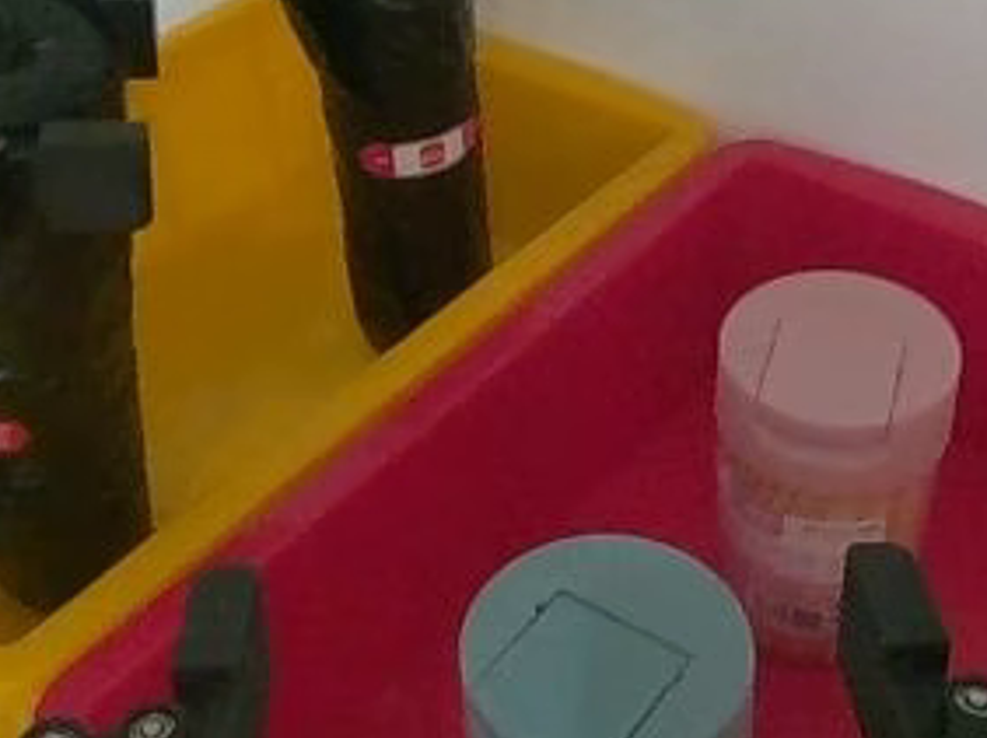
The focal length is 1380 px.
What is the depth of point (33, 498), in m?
0.299
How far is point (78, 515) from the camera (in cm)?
30.7
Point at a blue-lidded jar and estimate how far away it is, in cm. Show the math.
Position in the image: (579, 697)
Edges: (468, 708), (755, 695)
Span in the image = √((755 − 468)² + (708 − 695)²) = 287 px
Physical span ≈ 4.5 cm
Distance = focal length × physical span / span in the image = 1380 × 4.5 / 287 = 21.6 cm
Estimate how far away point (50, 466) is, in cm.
29.4
